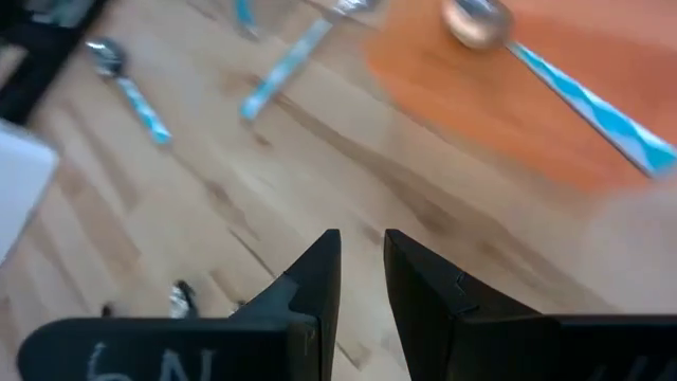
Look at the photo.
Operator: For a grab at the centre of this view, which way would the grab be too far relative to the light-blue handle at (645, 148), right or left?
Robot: left
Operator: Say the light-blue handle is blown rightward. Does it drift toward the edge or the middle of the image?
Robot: the edge
